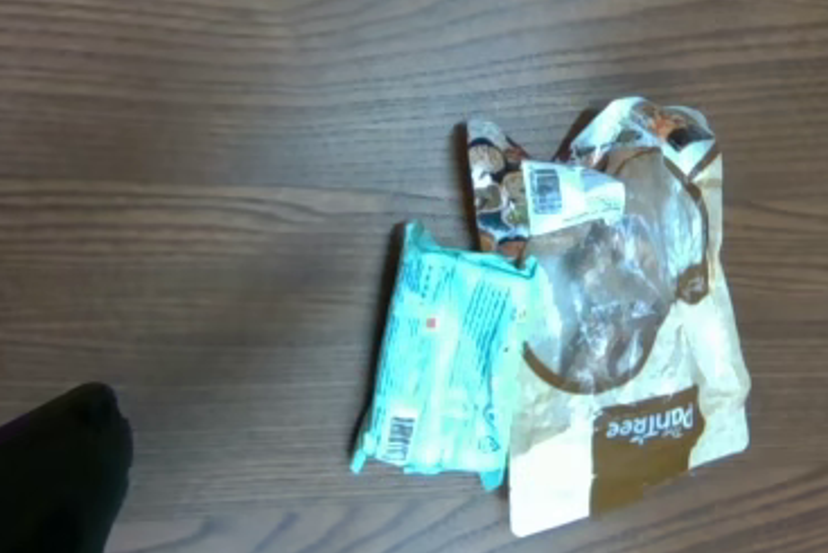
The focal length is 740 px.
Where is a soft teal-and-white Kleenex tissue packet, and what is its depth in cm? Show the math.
Pixel: (445, 391)
Edge pixels: (427, 472), (476, 254)
Size in pixels = √((476 - 427)² + (472 - 254)²) = 223 px
Real size ≈ 11.3 cm
Depth = focal length · real size / size in pixels = 740 · 11.3 / 223 = 37.5 cm
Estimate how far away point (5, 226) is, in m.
0.33
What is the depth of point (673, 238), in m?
0.40
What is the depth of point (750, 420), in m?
0.44
